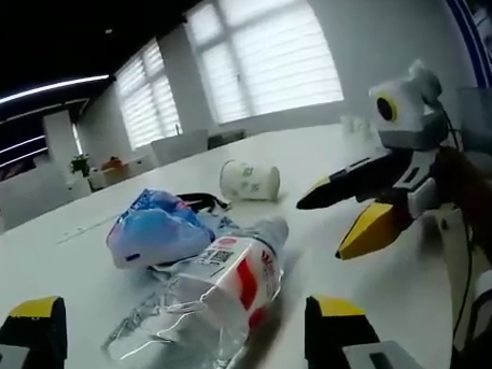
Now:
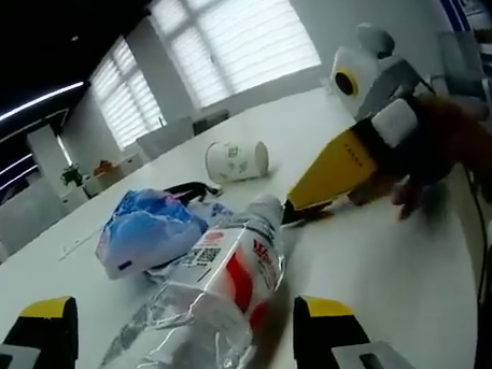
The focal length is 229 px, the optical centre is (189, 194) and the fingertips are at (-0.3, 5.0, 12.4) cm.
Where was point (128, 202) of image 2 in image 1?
[146, 199]
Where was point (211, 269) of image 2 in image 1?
[223, 267]
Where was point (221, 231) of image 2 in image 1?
[233, 238]
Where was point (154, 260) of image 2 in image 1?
[162, 257]
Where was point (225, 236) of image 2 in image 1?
[237, 242]
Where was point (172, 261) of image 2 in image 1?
[180, 261]
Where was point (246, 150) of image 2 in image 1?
[260, 171]
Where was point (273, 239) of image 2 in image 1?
[277, 254]
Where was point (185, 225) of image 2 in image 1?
[196, 230]
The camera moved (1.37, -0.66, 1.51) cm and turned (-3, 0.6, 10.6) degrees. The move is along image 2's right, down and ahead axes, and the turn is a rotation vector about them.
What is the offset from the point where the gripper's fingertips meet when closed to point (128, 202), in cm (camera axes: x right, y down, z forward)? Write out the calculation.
Match in image 1: (146, 199)
Lens distortion: small
Corrected for the turn = (146, 199) rotated by (3, -0.6, -10.6) degrees = (144, 195)
Parallax in x = 144 − 128 = 16 px
Pixels from centre = 144 − 189 = -45 px
Depth = (focal length × move right − pixels from centre × move ahead) ÷ parallax = (229 × 1.37 − (-45) × 1.51) ÷ 16 = (313.73 − (-67.95)) ÷ 16 = 381.68 ÷ 16 = 23.9 cm
Right of the camera ≈ -6.6 cm
Down from the camera ≈ 0.8 cm
From the fingertips = (right, down, depth) − fingertips = (-6.6, 0.8, 23.9) − (-0.3, 5.0, 12.4) = (-6.3, -4.2, 11.5) cm
Would the fingertips close on that exact spot? no
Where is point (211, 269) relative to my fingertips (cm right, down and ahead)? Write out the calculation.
Match in image 1: (223, 267)
Lens distortion: small
Corrected for the turn = (223, 267) rotated by (3, -0.6, -10.6) degrees = (232, 247)
Parallax in y = 247 − 269 = -22 px
Pixels from centre = 247 − 194 = 53 px
Depth = (focal length × move down − pixels from centre × move ahead) ÷ parallax = (229 × (-0.66) − 53 × 1.51) ÷ (-22) = (-151.14 − 80.03) ÷ (-22) = -231.17 ÷ (-22) = 10.5 cm
Right of the camera = (x − centre x) × depth ÷ focal length = (211 − 189) × 10.5 ÷ 229 = 1.0 cm
Down from the camera = (y − centre y) × depth ÷ focal length = (269 − 194) × 10.5 ÷ 229 = 3.4 cm
From the fingertips = (right, down, depth) − fingertips = (1.0, 3.4, 10.5) − (-0.3, 5.0, 12.4) = (1.3, -1.6, -1.9) cm
Would the fingertips close on that exact spot? maybe
